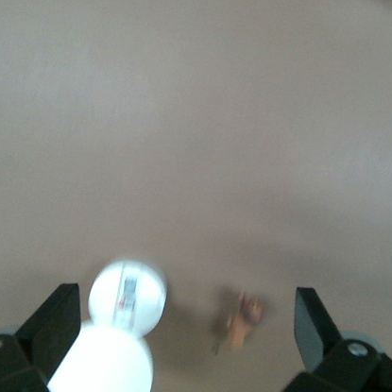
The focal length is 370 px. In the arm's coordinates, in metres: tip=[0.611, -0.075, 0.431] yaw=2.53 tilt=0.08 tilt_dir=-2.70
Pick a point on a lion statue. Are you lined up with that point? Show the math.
Lion statue: at (238, 324)
Spot straight below the gripper: (194, 203)
Offset right in the image ~ 0.065 m
Offset up in the image ~ -0.188 m
Image right, in the arm's axes = (cos(yaw), sin(yaw)) = (cos(2.53), sin(2.53)) = (-0.819, 0.574)
Image up, in the arm's axes = (-sin(yaw), cos(yaw)) = (-0.574, -0.819)
Move = offset right * image right + offset up * image up = 0.065 * (-0.819, 0.574) + (-0.188) * (-0.574, -0.819) = (0.055, 0.191) m
Goal = tip + move = (0.611, -0.075) + (0.055, 0.191) = (0.666, 0.116) m
Distance to move = sqrt(0.055**2 + 0.191**2) = 0.199 m
Lined up (within 0.02 m)? 0.199 >= 0.02, so no
